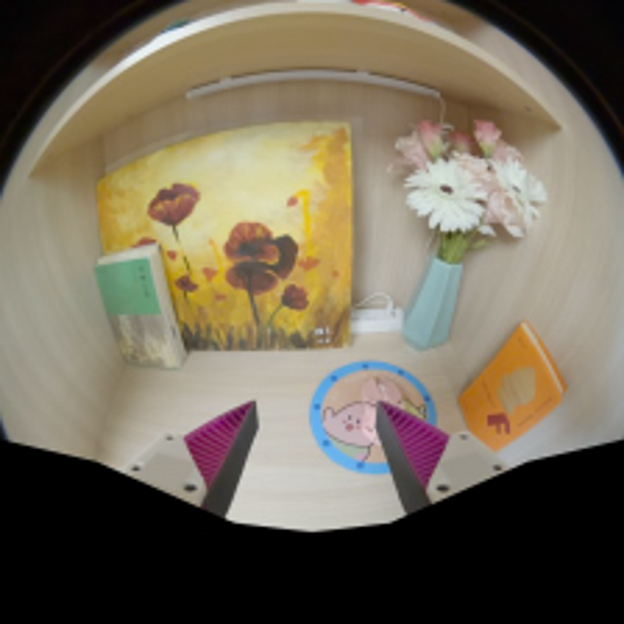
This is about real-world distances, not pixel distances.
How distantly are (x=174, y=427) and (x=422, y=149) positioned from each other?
58.3cm

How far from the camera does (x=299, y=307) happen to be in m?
0.420

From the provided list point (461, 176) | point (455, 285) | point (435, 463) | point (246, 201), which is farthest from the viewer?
point (455, 285)

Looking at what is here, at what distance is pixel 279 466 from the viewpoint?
11.91 inches

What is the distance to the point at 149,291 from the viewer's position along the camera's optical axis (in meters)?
0.352

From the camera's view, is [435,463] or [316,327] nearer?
[435,463]

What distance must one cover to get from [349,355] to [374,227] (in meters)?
0.251

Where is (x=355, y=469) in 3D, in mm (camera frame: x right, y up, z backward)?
(62, -230, -296)

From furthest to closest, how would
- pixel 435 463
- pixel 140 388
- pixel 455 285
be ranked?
pixel 140 388
pixel 455 285
pixel 435 463

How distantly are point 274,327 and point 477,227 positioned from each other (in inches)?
14.99

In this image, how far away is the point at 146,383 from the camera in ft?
1.312

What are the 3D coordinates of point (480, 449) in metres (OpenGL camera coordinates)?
(0.075, -0.062, -0.074)

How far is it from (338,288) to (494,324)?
11.18 inches

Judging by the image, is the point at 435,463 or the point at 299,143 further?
the point at 299,143

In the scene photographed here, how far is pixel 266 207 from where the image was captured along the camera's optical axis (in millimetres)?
337

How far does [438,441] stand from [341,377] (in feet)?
1.101

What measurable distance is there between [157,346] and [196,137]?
0.386m

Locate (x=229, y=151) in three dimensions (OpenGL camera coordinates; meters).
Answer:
(-0.123, 0.237, -0.290)

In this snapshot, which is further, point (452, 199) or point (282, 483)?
point (282, 483)

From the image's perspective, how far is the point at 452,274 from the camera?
1.118 ft

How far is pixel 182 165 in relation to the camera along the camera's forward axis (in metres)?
0.293

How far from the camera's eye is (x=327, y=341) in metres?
0.457

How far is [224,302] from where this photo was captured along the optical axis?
41.1cm
